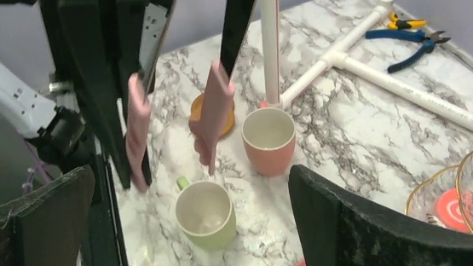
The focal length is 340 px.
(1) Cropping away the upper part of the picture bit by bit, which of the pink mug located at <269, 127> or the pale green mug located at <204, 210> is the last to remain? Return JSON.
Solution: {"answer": "the pale green mug"}
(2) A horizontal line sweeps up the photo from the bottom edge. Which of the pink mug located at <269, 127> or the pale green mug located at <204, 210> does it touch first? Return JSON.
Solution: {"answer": "the pale green mug"}
